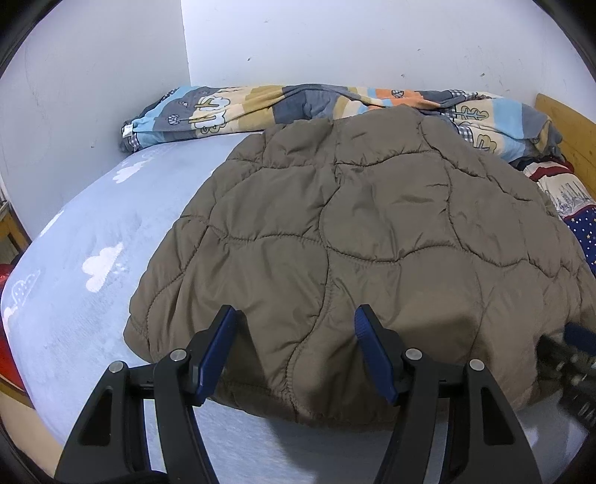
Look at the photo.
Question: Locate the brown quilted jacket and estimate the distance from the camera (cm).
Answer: column 357, row 238, 14 centimeters

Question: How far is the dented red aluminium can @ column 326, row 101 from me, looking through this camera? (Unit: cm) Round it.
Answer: no dented red aluminium can in view

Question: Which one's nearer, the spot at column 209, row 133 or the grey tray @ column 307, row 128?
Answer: not visible

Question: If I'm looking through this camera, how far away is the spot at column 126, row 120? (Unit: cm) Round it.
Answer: about 60 centimeters

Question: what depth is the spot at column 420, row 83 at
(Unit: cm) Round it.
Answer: about 73 centimeters

